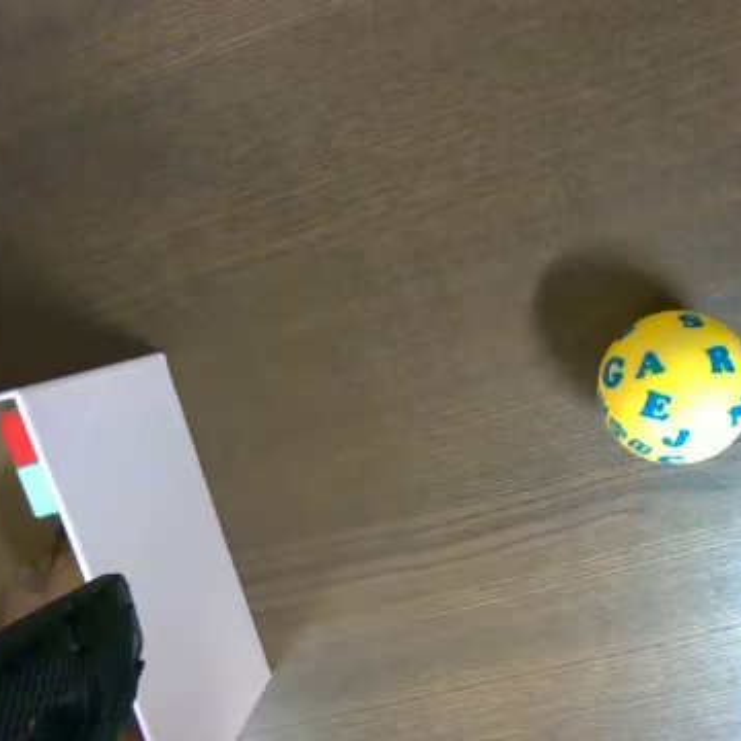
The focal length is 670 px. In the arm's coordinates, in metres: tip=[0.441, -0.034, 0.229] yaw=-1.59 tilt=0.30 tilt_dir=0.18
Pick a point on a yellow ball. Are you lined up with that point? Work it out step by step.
Yellow ball: at (676, 385)
Where the gripper would land: (489, 376)
Error right in the picture ≈ 0.075 m
Error up in the picture ≈ 0.006 m
Picture right, in the arm's axes = (cos(yaw), sin(yaw)) = (cos(-1.59), sin(-1.59)) = (-0.019, -1.000)
Picture up, in the arm's axes = (-sin(yaw), cos(yaw)) = (1.000, -0.019)
Move = error right × picture right + error up × picture up = 0.075 × (-0.019, -1.000) + 0.006 × (1.000, -0.019) = (0.005, -0.075) m
Target = tip + move = (0.441, -0.034) + (0.005, -0.075) = (0.446, -0.109) m
Length of the move = √(0.005² + (-0.075)²) = 0.075 m
Lined up (within 0.02 m)? 0.075 ≥ 0.02, so no
